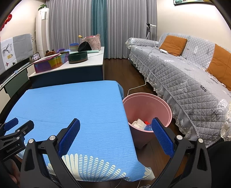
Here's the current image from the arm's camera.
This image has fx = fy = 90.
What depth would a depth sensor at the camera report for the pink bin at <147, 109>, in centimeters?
Roughly 50 cm

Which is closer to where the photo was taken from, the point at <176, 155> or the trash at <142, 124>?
The point at <176, 155>

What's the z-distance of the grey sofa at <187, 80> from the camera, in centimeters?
Roughly 42 cm

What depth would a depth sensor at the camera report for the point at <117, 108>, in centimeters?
Roughly 33 cm

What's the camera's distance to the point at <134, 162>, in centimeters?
Roughly 17 cm

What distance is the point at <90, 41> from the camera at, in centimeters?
Roughly 84 cm

